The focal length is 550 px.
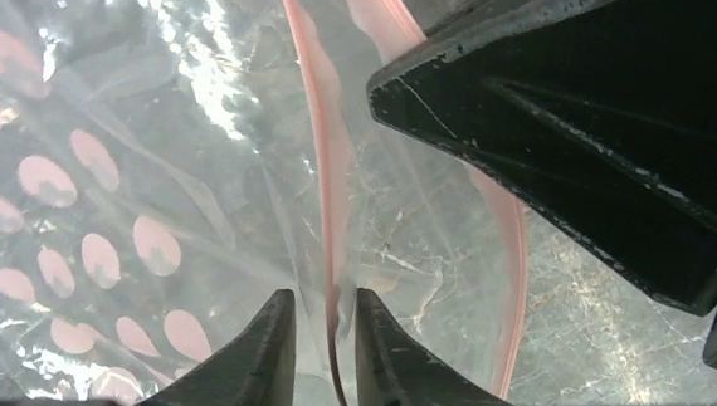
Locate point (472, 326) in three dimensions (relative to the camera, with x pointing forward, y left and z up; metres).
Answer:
(0.309, -0.064, -0.070)

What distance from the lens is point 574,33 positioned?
0.265 feet

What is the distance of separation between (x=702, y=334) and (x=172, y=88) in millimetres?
325

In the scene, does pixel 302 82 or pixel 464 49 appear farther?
pixel 302 82

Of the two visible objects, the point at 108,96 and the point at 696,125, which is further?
the point at 108,96

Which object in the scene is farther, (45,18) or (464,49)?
(45,18)

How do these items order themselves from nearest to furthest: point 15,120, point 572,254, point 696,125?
point 696,125
point 572,254
point 15,120

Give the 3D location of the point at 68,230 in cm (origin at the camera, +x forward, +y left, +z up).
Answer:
(32.6, 18.0, -1.7)

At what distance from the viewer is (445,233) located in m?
0.308

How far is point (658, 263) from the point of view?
0.318ft

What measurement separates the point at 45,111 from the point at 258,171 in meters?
0.139

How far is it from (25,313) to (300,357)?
0.596ft

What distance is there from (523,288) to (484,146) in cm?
21.0

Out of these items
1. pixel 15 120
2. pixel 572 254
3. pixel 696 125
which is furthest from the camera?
pixel 15 120

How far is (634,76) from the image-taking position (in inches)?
3.23

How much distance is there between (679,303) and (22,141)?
0.357 m

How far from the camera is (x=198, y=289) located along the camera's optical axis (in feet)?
1.049

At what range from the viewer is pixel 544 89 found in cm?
9.4

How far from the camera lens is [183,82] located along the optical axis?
31.5 centimetres

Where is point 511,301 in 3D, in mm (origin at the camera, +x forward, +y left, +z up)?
(306, -85, -55)

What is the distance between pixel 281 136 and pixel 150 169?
0.268 feet

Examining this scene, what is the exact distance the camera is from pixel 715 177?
82 millimetres

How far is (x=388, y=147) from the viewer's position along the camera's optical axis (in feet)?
1.016
